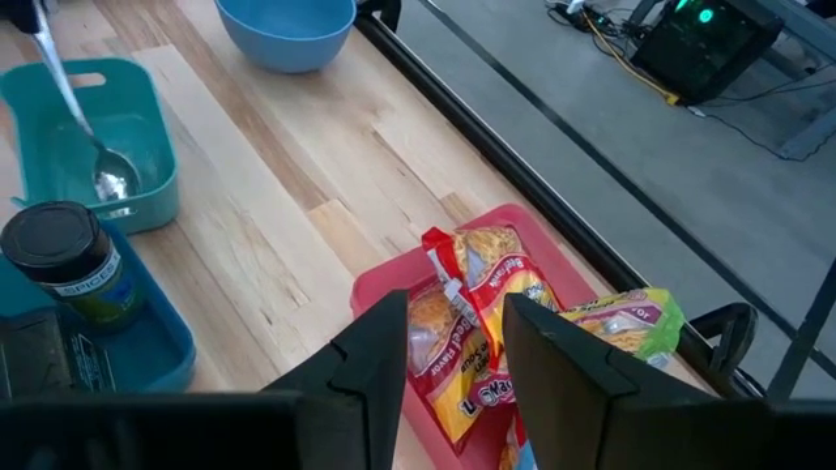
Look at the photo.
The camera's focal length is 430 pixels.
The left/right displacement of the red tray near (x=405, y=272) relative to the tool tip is 0.8in to the left.
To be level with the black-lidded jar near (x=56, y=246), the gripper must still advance 4.7in.
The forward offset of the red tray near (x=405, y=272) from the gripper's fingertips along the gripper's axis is 8.3in.
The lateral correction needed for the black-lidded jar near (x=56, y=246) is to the left.
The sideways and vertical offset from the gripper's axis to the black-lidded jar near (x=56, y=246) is 8.3in to the left and 1.2in down.
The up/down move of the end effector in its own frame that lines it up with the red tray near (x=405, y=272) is 3.5in down.
